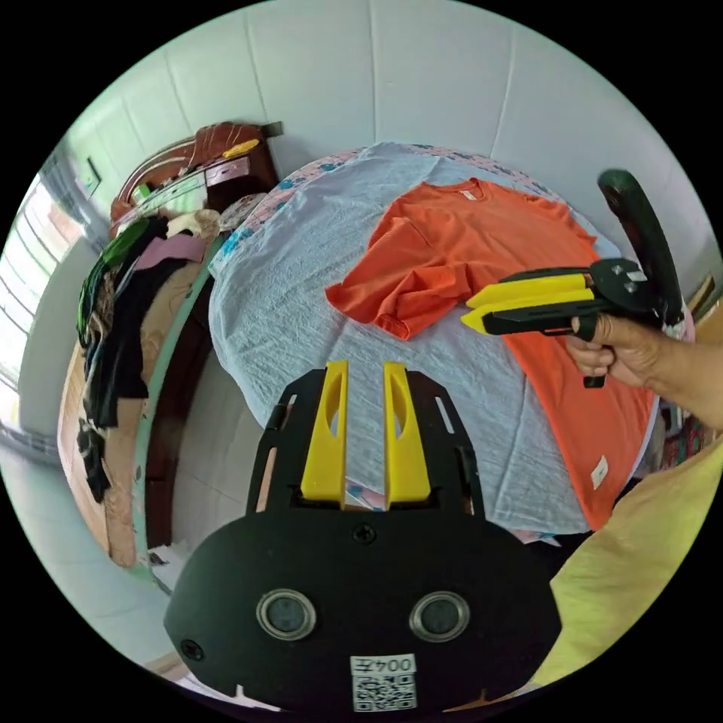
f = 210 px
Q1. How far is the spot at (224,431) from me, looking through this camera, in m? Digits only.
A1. 1.300

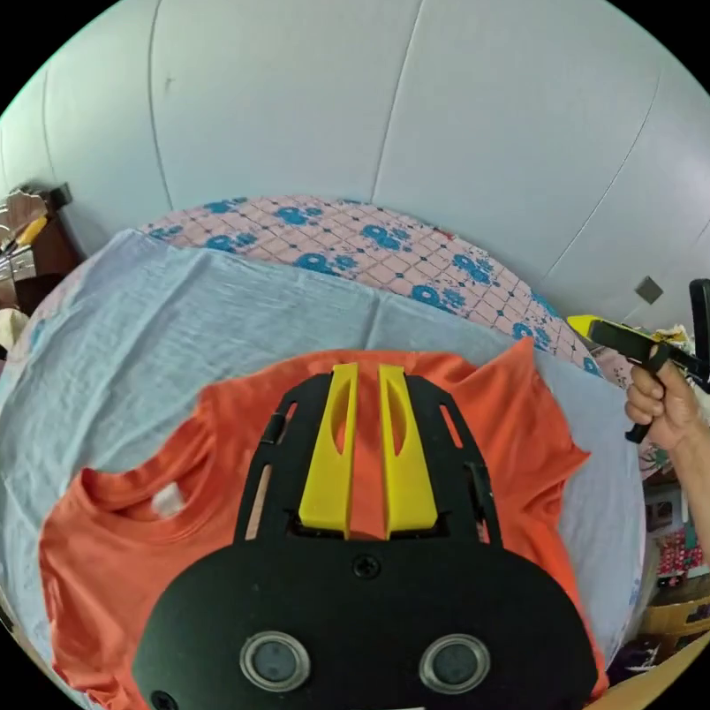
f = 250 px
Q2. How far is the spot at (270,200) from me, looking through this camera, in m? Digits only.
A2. 0.569

